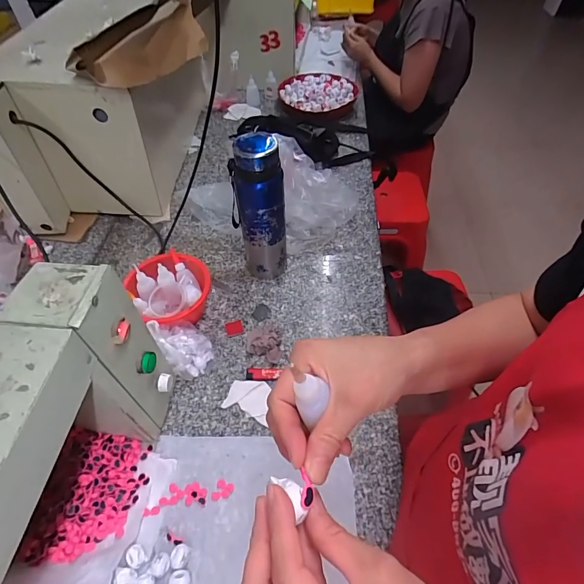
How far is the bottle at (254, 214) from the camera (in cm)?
66.5
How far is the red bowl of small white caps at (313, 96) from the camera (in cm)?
112.3
